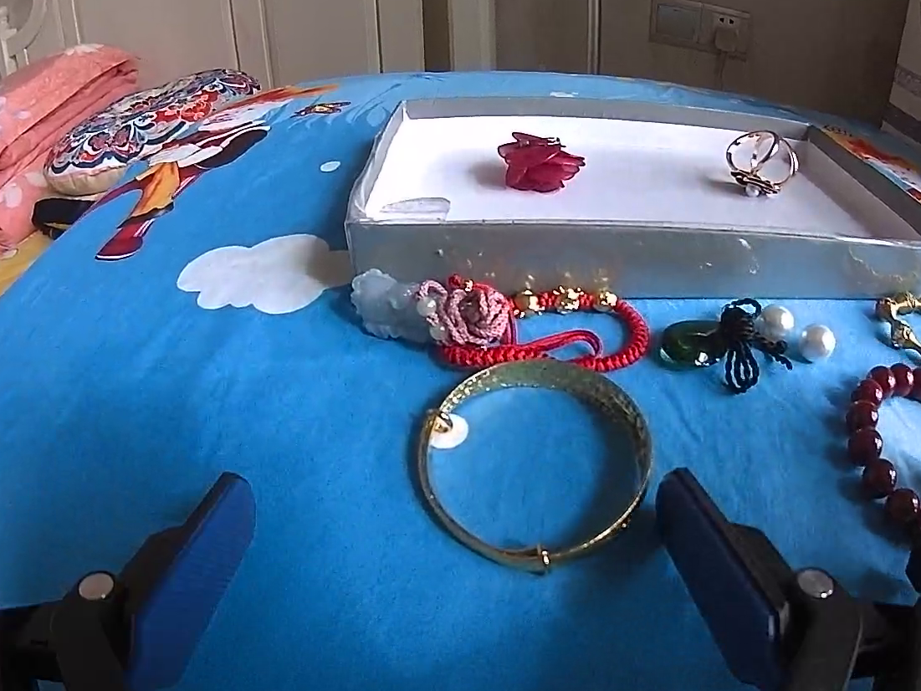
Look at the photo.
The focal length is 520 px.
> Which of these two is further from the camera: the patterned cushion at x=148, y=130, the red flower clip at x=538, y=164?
The patterned cushion
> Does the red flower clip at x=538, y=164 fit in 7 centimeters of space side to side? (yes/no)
Yes
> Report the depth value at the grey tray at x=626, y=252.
16.8 centimeters
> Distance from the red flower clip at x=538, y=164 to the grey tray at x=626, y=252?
9.2 centimeters
